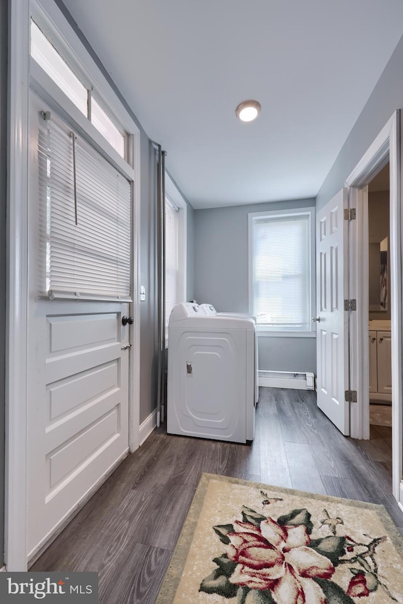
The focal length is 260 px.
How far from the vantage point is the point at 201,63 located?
1.49 meters

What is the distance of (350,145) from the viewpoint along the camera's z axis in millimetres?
2078

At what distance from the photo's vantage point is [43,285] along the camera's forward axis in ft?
3.55

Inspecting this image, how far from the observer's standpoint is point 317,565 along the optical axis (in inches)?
39.7

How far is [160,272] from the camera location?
227cm

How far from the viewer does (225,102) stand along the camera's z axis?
1.78 m

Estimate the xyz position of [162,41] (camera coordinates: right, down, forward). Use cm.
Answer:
(-21, -136, 136)

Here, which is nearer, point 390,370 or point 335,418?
point 335,418

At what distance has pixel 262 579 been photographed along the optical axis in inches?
37.7

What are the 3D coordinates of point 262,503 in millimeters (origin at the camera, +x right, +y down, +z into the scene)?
(317, 1039, 1343)

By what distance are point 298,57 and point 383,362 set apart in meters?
2.76

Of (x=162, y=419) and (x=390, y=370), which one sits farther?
(x=390, y=370)

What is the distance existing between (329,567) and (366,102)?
2.58 metres

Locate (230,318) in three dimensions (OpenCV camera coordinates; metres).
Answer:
(0.23, 0.13, 2.00)

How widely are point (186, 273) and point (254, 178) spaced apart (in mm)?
1329

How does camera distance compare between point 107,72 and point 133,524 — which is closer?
point 133,524

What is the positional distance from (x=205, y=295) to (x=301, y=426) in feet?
6.66

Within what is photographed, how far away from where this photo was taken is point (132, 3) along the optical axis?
3.88ft

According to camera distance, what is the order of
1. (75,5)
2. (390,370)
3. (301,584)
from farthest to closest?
(390,370), (75,5), (301,584)

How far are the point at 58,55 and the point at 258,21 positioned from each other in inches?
38.6

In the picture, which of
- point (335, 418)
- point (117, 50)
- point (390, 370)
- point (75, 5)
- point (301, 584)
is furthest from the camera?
point (390, 370)

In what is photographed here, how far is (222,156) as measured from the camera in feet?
7.97

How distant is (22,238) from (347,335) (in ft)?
7.32
